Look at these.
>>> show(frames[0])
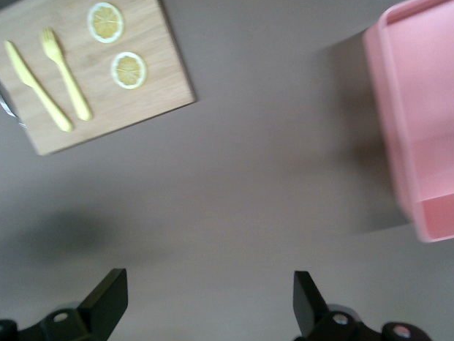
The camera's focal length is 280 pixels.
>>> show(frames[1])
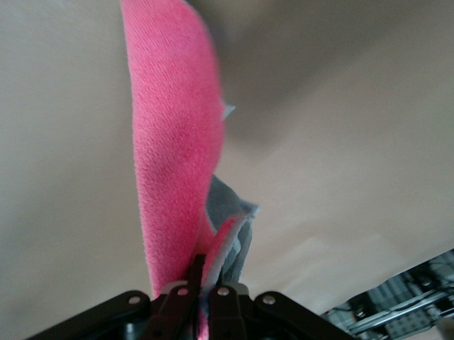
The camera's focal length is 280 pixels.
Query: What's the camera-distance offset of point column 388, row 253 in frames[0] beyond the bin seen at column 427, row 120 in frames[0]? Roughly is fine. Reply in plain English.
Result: From the viewpoint, point column 388, row 253 in frames[0] is farther than the bin seen at column 427, row 120 in frames[0] by approximately 3 in.
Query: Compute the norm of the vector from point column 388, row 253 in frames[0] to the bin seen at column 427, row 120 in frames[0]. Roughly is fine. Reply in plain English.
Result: The direct distance between point column 388, row 253 in frames[0] and the bin seen at column 427, row 120 in frames[0] works out to 10 in.
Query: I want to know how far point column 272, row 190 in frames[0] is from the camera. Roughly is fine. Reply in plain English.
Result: The camera's distance to point column 272, row 190 in frames[0] comes out to 20 in.
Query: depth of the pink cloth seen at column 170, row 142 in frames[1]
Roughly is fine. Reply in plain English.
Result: The estimated depth of the pink cloth seen at column 170, row 142 in frames[1] from the camera is 6 in.
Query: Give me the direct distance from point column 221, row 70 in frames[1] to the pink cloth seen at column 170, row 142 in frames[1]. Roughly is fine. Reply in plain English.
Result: The vector from point column 221, row 70 in frames[1] to the pink cloth seen at column 170, row 142 in frames[1] has a length of 5 in.
